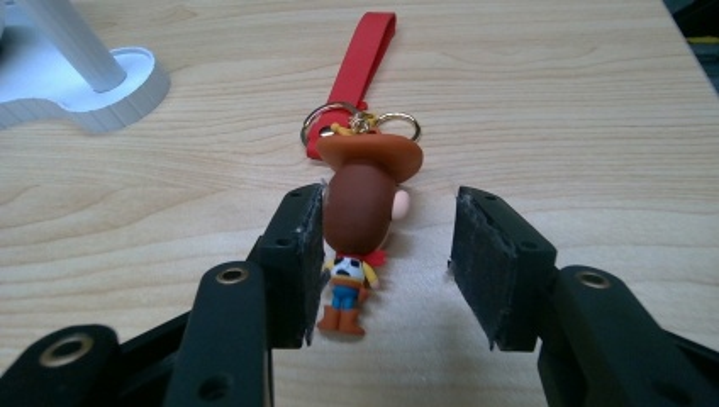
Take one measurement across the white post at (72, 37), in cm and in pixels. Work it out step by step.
Real span ≈ 1.9 cm
Edge pixels: (59, 49), (87, 25)
Apparent span = √((87 − 59)² + (49 − 25)²) = 37 px
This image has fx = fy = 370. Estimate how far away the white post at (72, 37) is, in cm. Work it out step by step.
Depth = focal length × real span / apparent span = 370 × 1.9 / 37 = 19.0 cm
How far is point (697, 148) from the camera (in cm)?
14.8
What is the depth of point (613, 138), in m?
0.156
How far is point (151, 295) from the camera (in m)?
0.145
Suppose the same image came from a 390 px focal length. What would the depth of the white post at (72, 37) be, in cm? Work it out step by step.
Depth = focal length × real span / apparent span = 390 × 1.9 / 37 = 20.0 cm
